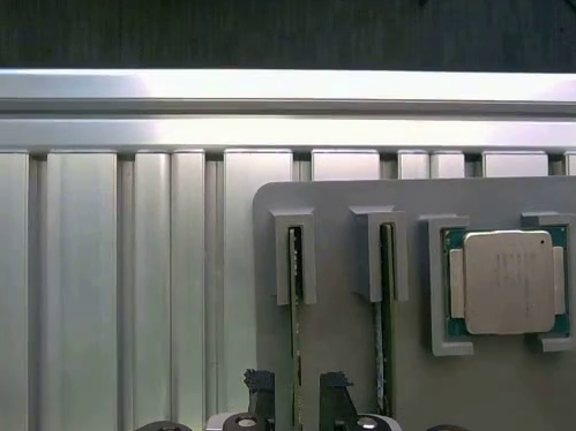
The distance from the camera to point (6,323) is 19.7 cm.
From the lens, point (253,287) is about 20.2 cm away.
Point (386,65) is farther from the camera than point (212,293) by 86.7 cm.
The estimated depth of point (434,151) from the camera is 21.4 cm.
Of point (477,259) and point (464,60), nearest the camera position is point (477,259).
